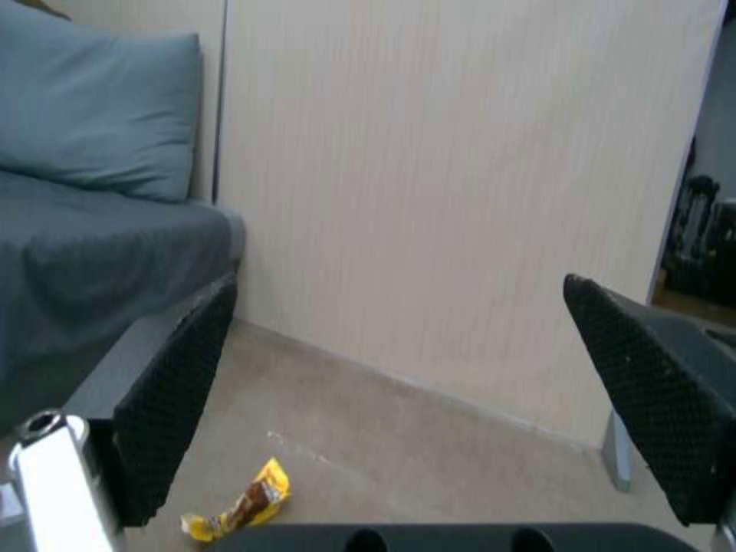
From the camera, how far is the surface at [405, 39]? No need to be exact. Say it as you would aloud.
one hundred two centimetres
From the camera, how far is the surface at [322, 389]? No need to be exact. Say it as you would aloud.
one hundred four centimetres
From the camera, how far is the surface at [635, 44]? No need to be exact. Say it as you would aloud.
eighty-eight centimetres
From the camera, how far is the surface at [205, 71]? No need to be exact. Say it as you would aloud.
one hundred twenty-one centimetres
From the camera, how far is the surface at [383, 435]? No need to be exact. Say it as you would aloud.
ninety-two centimetres
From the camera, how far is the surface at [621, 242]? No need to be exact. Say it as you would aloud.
ninety-five centimetres
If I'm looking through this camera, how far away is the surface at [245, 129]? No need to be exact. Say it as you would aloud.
one hundred twenty centimetres
